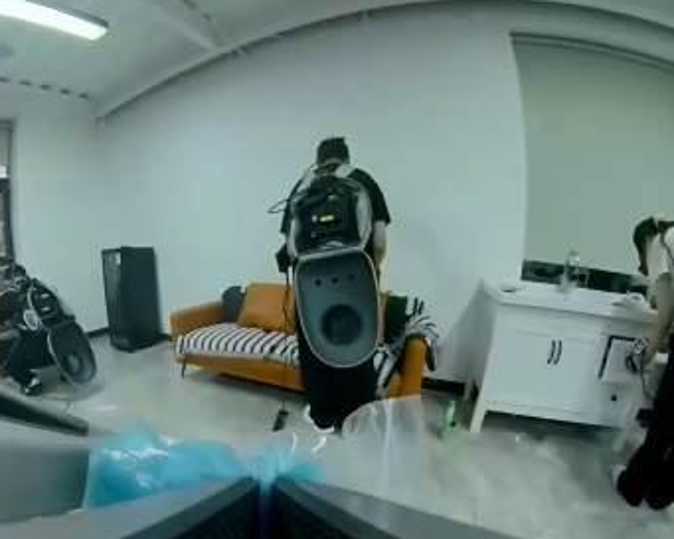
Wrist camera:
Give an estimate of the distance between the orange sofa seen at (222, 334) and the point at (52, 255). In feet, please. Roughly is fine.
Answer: The distance separating the orange sofa seen at (222, 334) and the point at (52, 255) is roughly 7 ft.
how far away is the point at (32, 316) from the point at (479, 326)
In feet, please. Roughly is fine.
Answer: As the crow flies, the point at (479, 326) to the point at (32, 316) is 9 ft.
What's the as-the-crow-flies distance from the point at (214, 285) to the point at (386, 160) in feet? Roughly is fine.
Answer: The point at (214, 285) and the point at (386, 160) are 5 ft apart.
